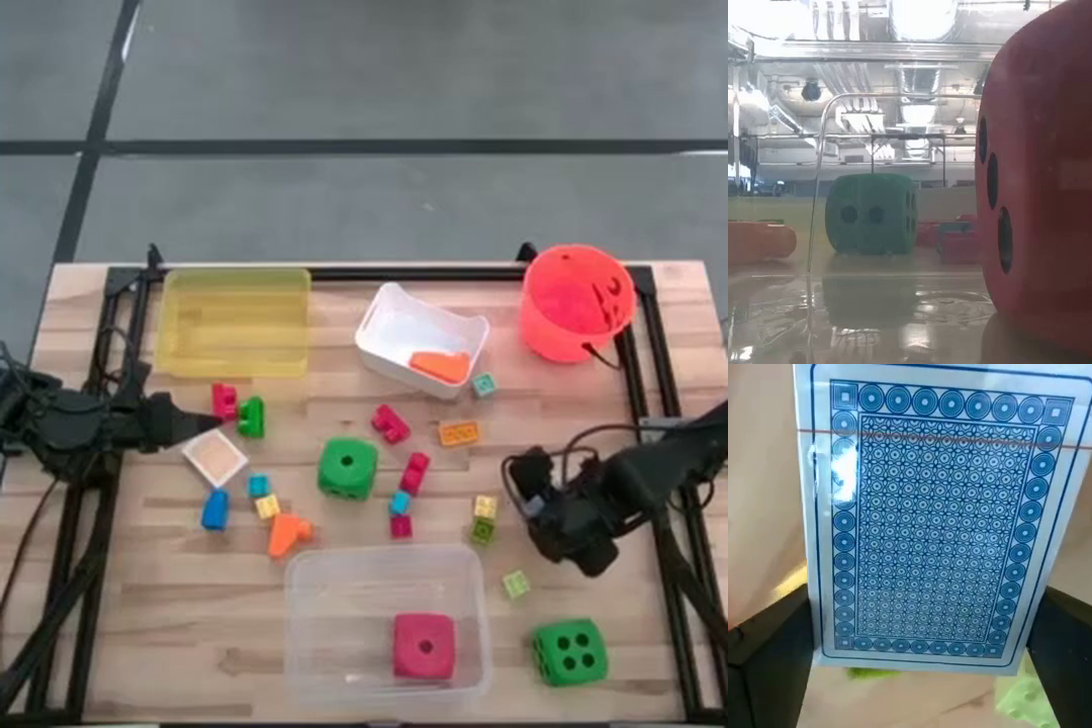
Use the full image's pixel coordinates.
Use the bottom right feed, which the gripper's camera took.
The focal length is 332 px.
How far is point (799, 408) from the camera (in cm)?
6.9
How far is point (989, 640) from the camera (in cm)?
9.5
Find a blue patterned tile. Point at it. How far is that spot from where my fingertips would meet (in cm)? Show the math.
Where the fingertips would meet: at (927, 602), depth: about 10.9 cm
Blue patterned tile: at (937, 516), depth: about 7.8 cm
Ahead = object depth - fingertip depth = 7.8 - 10.9 = -3.1 cm
Right of the fingertips: about -0.1 cm
Down from the fingertips: about -2.6 cm
Distance = sqrt(ahead^2 + right^2 + down^2) = sqrt((-3.1)^2 + (-0.1)^2 + (-2.6)^2) = 4.0 cm
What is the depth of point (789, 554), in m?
0.184
